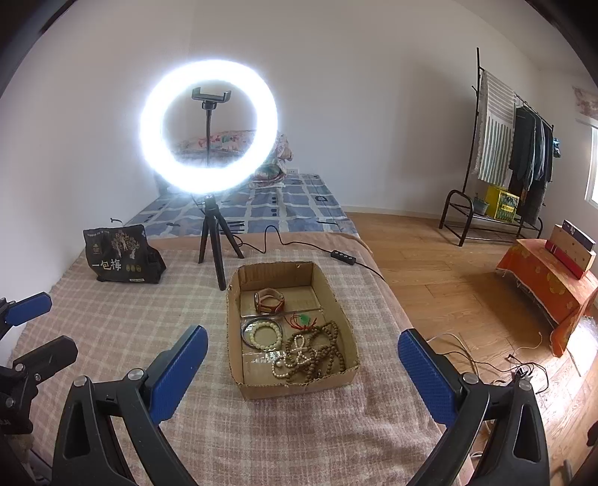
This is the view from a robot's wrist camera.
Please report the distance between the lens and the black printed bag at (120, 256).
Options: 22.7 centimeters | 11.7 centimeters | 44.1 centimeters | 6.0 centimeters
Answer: 44.1 centimeters
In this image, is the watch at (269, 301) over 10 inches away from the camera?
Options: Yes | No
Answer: Yes
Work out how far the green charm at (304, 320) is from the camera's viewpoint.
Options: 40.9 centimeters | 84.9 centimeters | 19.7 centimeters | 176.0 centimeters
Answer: 40.9 centimeters
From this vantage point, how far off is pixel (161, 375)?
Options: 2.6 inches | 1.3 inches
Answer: 2.6 inches
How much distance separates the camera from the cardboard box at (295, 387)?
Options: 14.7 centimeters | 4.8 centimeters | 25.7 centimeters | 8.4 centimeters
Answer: 25.7 centimeters
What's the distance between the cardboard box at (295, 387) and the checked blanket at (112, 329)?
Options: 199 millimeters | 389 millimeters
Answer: 389 millimeters
